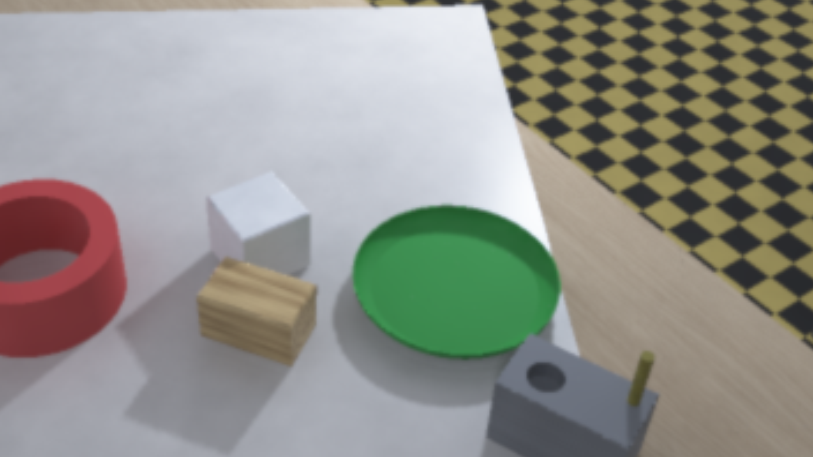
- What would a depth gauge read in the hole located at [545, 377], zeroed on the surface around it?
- 0.5 in.
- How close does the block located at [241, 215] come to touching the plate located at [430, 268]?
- 1.2 in.
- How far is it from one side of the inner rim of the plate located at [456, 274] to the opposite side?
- 5.1 in.
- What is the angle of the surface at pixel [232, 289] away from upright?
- 90°.
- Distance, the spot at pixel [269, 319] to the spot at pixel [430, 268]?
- 5.1 in.
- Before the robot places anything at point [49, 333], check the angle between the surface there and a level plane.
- 90°.
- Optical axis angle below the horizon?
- 43°.
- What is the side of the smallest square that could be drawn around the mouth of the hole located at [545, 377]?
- 0.8 in.
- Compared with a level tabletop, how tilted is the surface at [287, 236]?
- 89°.
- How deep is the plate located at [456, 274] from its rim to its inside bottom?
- 0.5 in.
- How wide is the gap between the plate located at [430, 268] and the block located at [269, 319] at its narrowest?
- 1.1 in.
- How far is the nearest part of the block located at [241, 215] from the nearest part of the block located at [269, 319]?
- 0.2 in.
